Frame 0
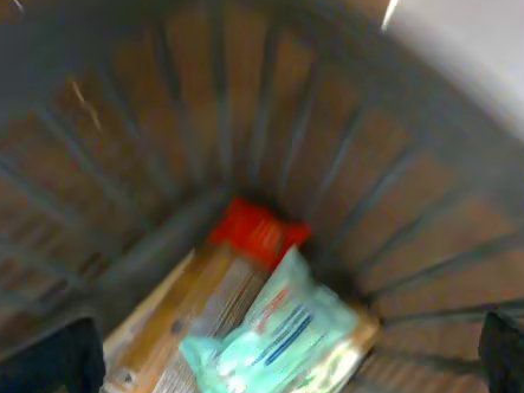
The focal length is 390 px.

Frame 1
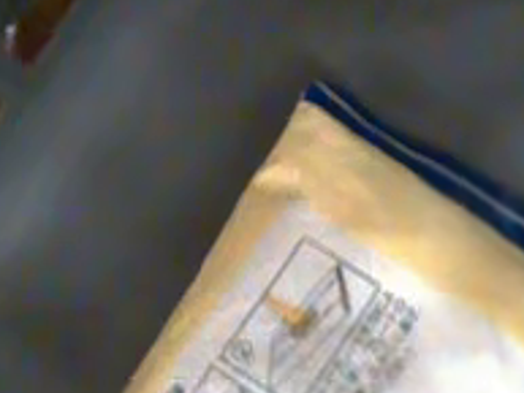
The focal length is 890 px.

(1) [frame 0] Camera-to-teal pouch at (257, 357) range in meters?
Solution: approx. 0.330 meters
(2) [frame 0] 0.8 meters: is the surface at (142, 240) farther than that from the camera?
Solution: no
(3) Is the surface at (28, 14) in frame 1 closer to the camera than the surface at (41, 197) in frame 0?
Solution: yes
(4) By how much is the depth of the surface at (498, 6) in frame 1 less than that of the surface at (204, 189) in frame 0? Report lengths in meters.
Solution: 0.185 meters
